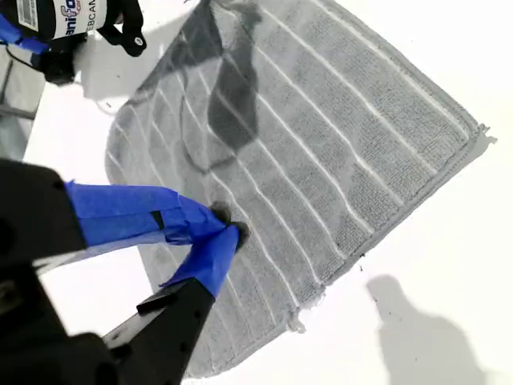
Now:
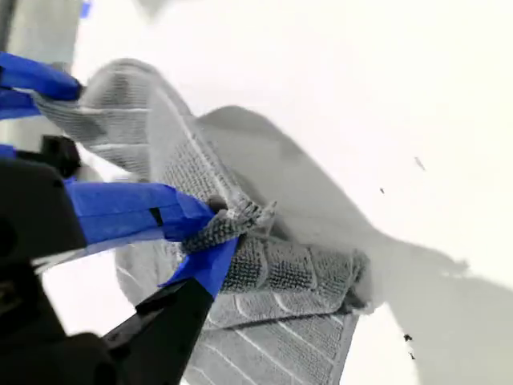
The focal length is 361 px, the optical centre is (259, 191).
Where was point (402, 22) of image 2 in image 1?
out of view
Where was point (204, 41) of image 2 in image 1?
out of view
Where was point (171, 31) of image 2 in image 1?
out of view
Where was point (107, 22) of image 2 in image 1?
out of view
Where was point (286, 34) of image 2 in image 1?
out of view
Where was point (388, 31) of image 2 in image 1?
out of view
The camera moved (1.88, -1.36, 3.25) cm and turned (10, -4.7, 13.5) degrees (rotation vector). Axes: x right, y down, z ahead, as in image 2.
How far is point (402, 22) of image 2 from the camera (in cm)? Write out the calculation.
Match in image 1: out of view, so can't triangulate
Estimated depth ≈ 17.6 cm
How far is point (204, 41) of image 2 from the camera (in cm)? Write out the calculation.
Match in image 1: out of view, so can't triangulate
Estimated depth ≈ 29.0 cm
